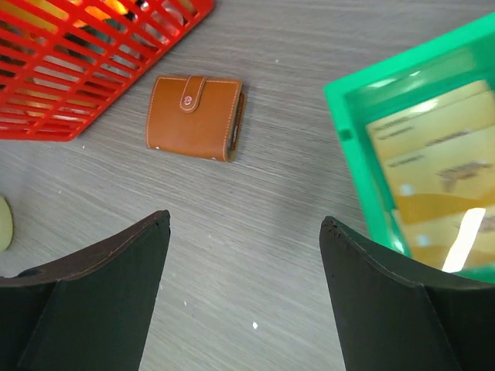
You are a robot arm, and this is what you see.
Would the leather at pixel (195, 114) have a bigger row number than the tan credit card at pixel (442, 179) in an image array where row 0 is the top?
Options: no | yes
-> no
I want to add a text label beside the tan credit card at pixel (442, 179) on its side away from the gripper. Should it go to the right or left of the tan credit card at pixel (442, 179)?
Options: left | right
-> right
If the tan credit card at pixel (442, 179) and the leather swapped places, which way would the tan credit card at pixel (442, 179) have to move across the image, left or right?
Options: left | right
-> left
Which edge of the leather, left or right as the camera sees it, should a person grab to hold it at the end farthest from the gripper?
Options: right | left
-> left
